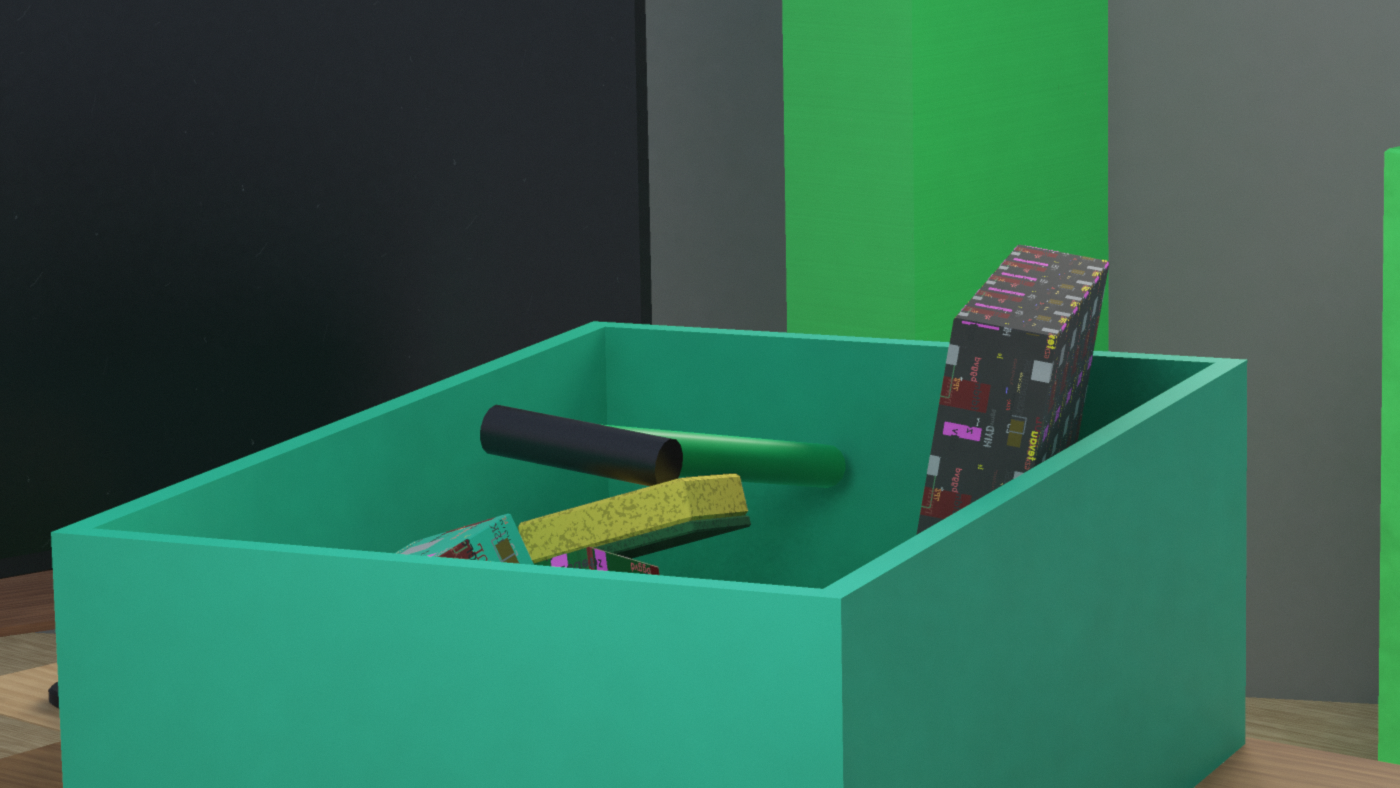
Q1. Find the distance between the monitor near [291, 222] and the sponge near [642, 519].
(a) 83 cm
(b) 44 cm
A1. (b)

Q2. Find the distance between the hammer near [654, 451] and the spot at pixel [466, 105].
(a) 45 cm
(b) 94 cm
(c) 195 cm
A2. (a)

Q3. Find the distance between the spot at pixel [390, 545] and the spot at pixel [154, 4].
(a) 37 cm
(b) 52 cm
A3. (a)

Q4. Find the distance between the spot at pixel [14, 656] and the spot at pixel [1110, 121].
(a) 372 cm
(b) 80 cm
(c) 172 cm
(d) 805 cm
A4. (c)

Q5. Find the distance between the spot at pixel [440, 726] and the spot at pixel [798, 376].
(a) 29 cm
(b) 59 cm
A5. (b)

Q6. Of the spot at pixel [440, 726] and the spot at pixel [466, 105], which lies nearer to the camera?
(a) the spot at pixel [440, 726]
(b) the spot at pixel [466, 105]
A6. (a)

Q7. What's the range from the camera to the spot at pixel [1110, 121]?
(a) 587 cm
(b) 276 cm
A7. (a)

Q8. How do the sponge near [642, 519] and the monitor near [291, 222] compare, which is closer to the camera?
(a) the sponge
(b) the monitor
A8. (a)

